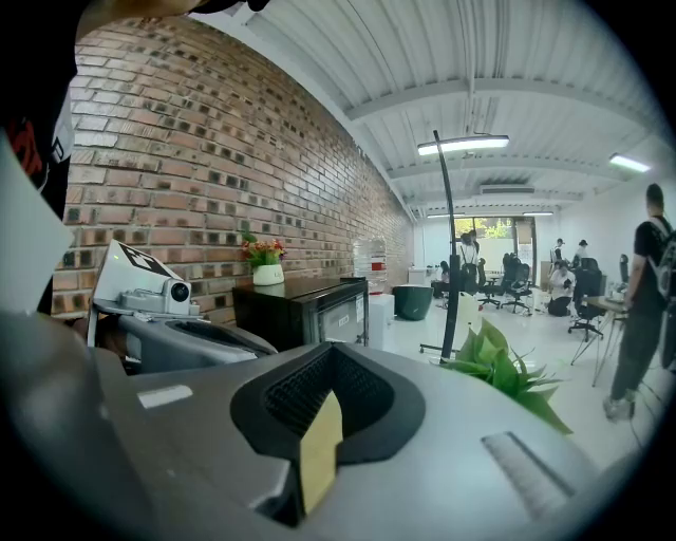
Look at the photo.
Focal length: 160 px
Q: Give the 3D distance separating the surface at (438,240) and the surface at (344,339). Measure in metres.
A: 4.643m
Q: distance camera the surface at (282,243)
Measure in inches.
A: 31.3in
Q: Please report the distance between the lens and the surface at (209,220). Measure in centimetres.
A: 48.9cm
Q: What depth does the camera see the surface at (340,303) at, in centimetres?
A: 48.2cm
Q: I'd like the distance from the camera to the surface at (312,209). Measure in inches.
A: 39.0in
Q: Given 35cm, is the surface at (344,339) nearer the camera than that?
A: no
